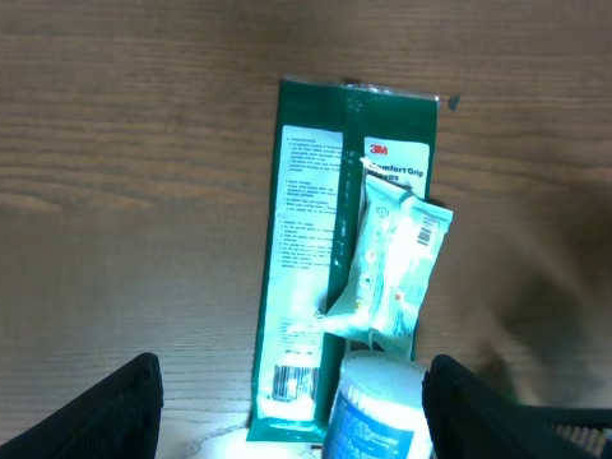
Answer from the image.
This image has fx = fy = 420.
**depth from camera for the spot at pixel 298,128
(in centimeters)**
34.8 cm

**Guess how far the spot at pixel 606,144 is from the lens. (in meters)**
0.407 m

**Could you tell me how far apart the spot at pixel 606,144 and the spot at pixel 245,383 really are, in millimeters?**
405 mm

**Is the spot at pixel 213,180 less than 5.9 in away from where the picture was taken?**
no

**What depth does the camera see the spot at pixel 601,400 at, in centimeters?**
40.0 cm

